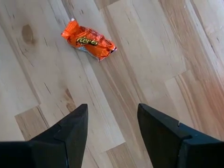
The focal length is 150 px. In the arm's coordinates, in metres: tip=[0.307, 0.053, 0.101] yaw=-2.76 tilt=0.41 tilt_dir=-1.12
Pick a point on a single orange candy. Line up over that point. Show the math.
Single orange candy: pixel (88, 44)
Where the gripper would land: (110, 100)
Offset right in the picture ~ -0.031 m
Offset up in the picture ~ 0.076 m
Picture right, in the arm's axes = (cos(yaw), sin(yaw)) = (cos(-2.76), sin(-2.76)) = (-0.928, -0.372)
Picture up, in the arm's axes = (-sin(yaw), cos(yaw)) = (0.372, -0.928)
Move = offset right * picture right + offset up * picture up = -0.031 * (-0.928, -0.372) + 0.076 * (0.372, -0.928) = (0.057, -0.059) m
New position = tip + move = (0.307, 0.053) + (0.057, -0.059) = (0.364, -0.006) m
Length of the move = sqrt(0.057**2 + (-0.059)**2) = 0.082 m
Already lined up (within 0.02 m)? 0.082 >= 0.02, so no
